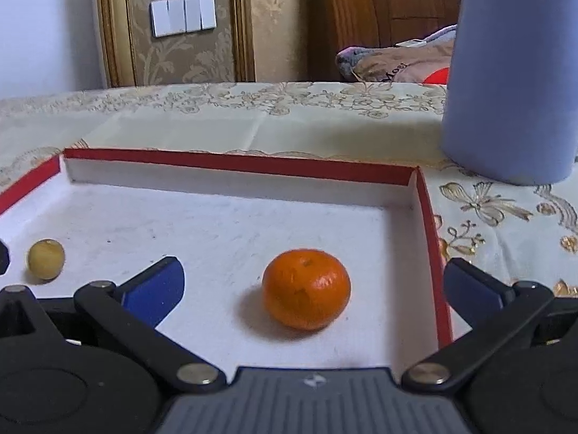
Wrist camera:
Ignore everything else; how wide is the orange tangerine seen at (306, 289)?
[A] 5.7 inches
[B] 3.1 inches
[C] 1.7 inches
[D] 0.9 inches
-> [C]
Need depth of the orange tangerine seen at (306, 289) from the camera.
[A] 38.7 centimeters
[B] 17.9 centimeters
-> [B]
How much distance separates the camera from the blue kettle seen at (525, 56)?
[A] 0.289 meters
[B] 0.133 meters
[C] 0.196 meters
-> [A]
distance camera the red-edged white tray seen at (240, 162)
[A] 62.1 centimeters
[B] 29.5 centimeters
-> [B]
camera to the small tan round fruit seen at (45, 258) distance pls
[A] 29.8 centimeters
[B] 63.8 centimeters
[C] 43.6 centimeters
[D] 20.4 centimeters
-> [D]
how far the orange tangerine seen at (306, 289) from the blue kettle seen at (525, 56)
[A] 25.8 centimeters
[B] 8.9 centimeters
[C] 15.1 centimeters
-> [A]
